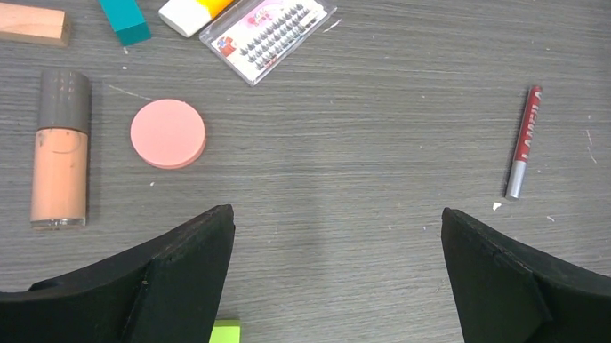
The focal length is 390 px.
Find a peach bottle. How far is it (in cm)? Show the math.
Pixel: (60, 155)
Endpoints: (58, 227), (65, 70)
Span in pixels = √((65 - 58)² + (227 - 70)²) = 157 px
Real span ≈ 11.5 cm
Distance = focal length · real span / span in pixels = 390 · 11.5 / 157 = 28.6 cm
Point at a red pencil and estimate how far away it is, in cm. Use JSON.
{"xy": [525, 139], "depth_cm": 39.5}
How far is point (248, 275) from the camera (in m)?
0.310
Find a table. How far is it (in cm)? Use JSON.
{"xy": [393, 133], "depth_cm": 36.9}
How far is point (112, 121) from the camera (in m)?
0.307
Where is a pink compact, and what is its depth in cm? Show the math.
Pixel: (167, 133)
Endpoints: (130, 134), (205, 134)
Span in pixels = 205 - 130 = 75 px
Real span ≈ 5.6 cm
Distance = focal length · real span / span in pixels = 390 · 5.6 / 75 = 29.1 cm
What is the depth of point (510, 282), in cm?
8.9
